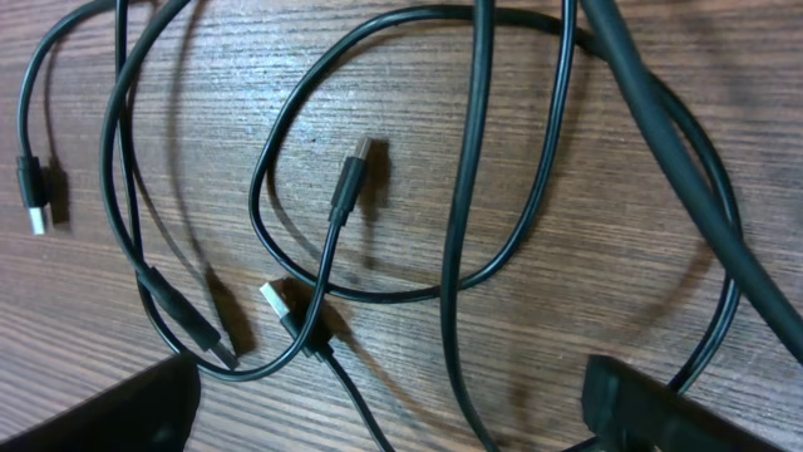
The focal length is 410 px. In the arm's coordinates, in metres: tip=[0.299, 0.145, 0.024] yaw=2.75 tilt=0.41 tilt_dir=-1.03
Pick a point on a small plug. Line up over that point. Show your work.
Small plug: pixel (29, 170)
Spot straight below the gripper: (436, 314)
Error right in the image ≈ -0.179 m
Error up in the image ≈ 0.042 m
Image right, in the arm's axes = (cos(yaw), sin(yaw)) = (cos(2.75), sin(2.75)) = (-0.924, 0.382)
Image up, in the arm's axes = (-sin(yaw), cos(yaw)) = (-0.382, -0.924)
Move = error right * image right + error up * image up = -0.179 * (-0.924, 0.382) + 0.042 * (-0.382, -0.924) = (0.149, -0.107) m
Goal = tip + move = (0.299, 0.145) + (0.149, -0.107) = (0.448, 0.038) m
Distance to move = sqrt(0.149^2 + (-0.107)^2) = 0.183 m
Lined up already (within 0.02 m)? 0.183 >= 0.02, so no
